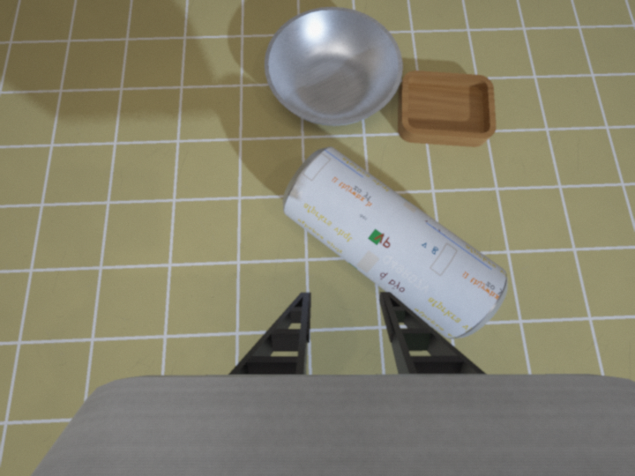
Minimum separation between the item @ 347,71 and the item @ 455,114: 11 mm
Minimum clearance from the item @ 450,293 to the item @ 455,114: 56 mm
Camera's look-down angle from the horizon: 77 deg
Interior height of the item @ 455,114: 8 mm
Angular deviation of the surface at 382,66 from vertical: 39 deg
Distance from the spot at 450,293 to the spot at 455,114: 152 mm
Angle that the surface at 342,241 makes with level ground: 56 deg
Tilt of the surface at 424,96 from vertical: 90 deg
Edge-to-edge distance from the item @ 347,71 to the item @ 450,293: 21 mm
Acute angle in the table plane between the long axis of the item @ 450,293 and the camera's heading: 54 deg
